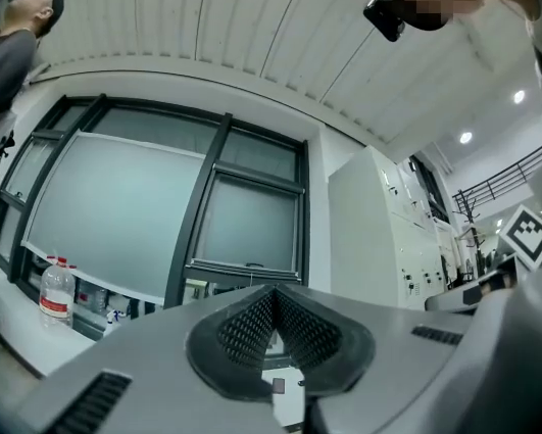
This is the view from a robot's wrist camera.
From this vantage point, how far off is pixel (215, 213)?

1163 mm

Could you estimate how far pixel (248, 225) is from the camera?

1230 mm

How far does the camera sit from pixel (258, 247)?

1202 mm

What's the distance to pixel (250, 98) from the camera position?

1258 mm

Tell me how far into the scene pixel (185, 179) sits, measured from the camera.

1131 mm

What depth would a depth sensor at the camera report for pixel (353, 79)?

1178 mm

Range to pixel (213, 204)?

1176 mm

